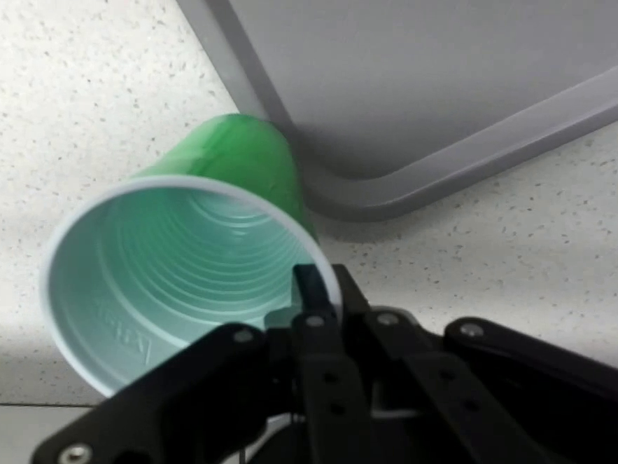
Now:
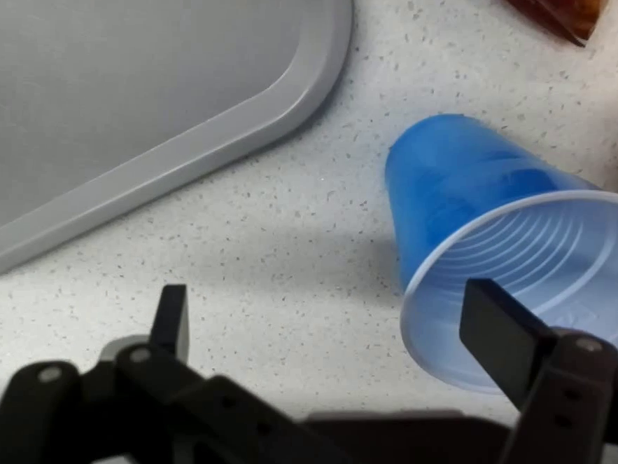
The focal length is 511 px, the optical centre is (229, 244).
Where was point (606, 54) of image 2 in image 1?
out of view
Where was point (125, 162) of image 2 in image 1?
[598, 75]
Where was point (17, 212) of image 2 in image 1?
[454, 136]
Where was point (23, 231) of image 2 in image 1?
[464, 156]
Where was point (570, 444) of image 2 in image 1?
on the gripper
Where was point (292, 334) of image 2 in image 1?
out of view
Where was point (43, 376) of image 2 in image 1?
on the gripper
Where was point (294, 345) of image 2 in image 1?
out of view
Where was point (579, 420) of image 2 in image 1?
on the gripper
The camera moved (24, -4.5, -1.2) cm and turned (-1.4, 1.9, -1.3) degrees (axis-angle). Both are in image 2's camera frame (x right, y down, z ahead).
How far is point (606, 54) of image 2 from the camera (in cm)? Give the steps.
In image 1: out of view, so can't triangulate
Depth ~ 24.6 cm
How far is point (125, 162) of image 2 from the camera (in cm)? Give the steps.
In image 1: (598, 75)
Lens distortion: small
Corrected for the turn = (598, 75) rotated by (1.4, -1.9, 1.3) degrees = (579, 73)
Parallax in x = 579 - 125 = 454 px
Pixels from centre = 579 - 229 = 350 px
Depth = (focal length * move right - pixels from centre * move ahead) / parallax = (511 * 24 - 350 * (-1.2)) / 454 = (12264 - (-420)) / 454 = 12684 / 454 = 27.9 cm
